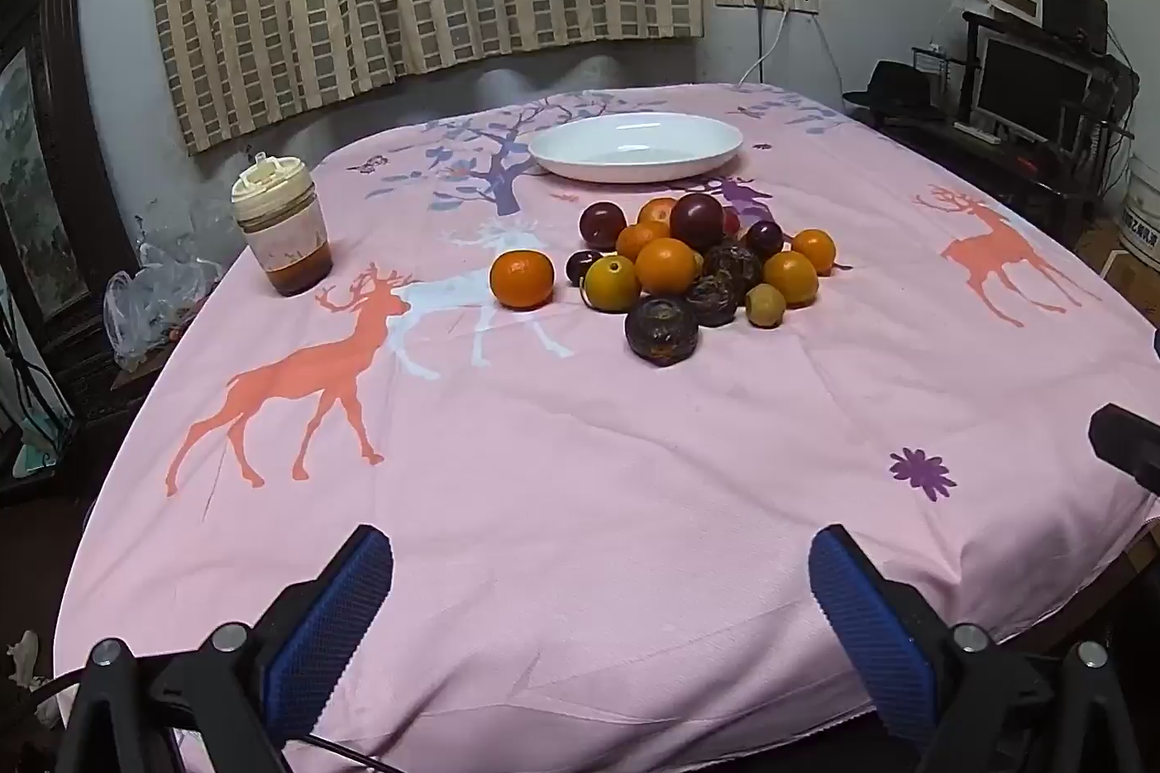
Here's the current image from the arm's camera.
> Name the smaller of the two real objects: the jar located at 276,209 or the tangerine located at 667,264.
The tangerine.
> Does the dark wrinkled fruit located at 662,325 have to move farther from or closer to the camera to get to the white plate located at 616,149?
Farther.
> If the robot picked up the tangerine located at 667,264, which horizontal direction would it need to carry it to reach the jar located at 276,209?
Left.
